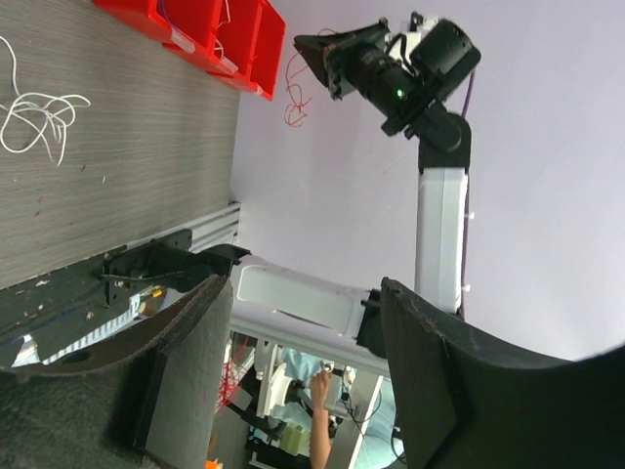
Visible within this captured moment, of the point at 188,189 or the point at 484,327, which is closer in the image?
the point at 188,189

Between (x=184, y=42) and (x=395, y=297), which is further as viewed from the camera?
(x=184, y=42)

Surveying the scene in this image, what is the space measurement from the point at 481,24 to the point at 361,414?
0.923 metres

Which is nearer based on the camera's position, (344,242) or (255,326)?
(344,242)

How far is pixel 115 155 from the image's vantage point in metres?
0.476

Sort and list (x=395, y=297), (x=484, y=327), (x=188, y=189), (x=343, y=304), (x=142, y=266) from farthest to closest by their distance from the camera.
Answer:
(x=484, y=327), (x=188, y=189), (x=142, y=266), (x=343, y=304), (x=395, y=297)

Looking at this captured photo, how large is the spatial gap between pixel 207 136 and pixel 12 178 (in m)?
0.358

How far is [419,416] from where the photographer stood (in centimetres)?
9.6

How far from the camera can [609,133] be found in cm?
66.7

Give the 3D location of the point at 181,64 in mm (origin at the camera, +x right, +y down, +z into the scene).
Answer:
(-194, -252, 559)

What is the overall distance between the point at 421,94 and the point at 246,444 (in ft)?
15.178

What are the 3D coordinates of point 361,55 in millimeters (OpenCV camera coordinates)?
(61, -229, 482)

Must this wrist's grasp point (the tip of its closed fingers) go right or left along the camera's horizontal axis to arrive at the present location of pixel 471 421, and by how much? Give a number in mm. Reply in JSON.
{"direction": "right", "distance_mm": 31}

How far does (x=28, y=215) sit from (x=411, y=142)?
630 mm

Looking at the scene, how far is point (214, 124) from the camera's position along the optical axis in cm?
69.1

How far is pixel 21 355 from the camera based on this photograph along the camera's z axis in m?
0.410

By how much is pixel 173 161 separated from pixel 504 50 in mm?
604

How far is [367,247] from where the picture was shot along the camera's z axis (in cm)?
83.2

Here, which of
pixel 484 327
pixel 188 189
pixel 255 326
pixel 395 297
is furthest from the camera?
pixel 255 326

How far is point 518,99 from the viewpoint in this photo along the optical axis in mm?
690

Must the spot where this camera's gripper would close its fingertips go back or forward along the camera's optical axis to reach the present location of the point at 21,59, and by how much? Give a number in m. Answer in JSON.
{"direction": "forward", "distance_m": 0.191}

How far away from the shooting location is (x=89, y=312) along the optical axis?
490 millimetres

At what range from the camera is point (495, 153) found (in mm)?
722

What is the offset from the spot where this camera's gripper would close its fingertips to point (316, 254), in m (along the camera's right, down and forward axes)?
(0.011, 0.022, 0.716)

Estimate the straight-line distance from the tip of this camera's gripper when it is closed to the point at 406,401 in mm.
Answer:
58

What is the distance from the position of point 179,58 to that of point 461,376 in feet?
1.969

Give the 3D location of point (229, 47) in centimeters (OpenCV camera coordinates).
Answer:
(-13.1, -29.2, 58.9)
